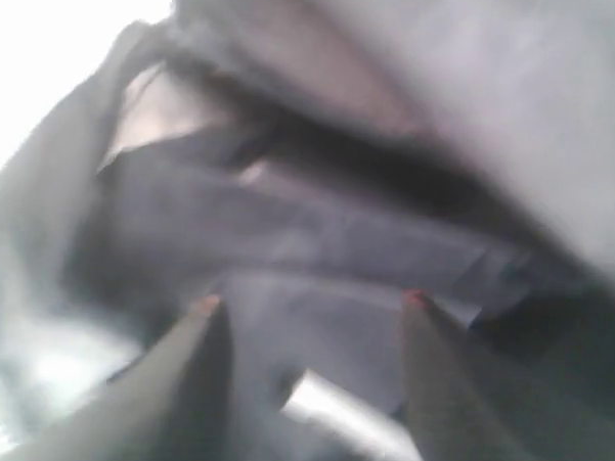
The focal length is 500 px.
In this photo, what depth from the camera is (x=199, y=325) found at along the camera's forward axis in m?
0.101

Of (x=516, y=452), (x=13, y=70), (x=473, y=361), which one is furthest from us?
(x=13, y=70)

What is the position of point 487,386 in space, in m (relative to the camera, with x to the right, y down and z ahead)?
(0.027, 0.023, 0.078)

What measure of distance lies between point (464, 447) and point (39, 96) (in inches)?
15.71

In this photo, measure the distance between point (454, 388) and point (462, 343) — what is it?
14 millimetres

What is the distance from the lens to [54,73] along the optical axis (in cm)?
39.1

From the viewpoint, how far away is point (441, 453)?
0.082 m

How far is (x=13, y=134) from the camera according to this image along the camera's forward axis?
35.6cm

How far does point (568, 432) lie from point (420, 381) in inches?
1.32

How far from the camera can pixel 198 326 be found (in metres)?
0.100

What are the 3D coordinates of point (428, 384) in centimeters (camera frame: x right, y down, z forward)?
(2.1, 2.7, 9.0)

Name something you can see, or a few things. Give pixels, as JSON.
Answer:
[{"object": "marker", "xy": [328, 409]}]

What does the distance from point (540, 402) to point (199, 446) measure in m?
0.052

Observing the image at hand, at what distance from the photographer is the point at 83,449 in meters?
0.065

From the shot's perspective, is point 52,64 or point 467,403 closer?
point 467,403

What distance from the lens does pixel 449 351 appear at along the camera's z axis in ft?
0.291

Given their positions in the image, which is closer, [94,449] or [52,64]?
[94,449]

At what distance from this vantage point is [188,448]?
0.257 feet
